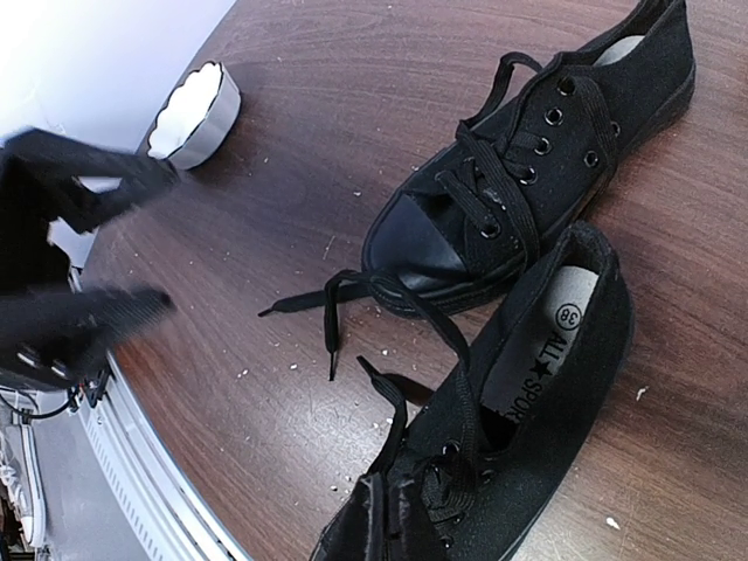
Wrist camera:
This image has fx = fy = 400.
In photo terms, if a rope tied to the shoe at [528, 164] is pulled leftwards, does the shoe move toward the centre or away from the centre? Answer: toward the centre
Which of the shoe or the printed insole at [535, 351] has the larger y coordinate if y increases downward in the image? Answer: the printed insole
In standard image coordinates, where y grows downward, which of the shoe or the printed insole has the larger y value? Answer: the printed insole
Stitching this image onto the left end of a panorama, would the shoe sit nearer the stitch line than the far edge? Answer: yes
